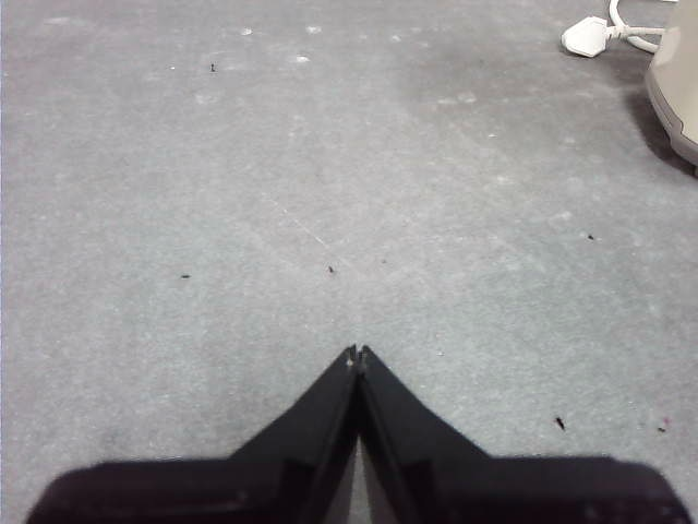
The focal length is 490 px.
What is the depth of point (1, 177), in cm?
29.4
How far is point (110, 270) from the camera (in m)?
0.244
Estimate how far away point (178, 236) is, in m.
0.263
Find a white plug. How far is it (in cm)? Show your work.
Location: (585, 38)
Endpoints: (569, 49), (606, 26)
Size in the image = sqrt((606 - 569)^2 + (49 - 26)^2) = 44 px
Real size ≈ 3.8 cm
Distance = focal length * real size / size in the image = 490 * 3.8 / 44 = 42.3 cm
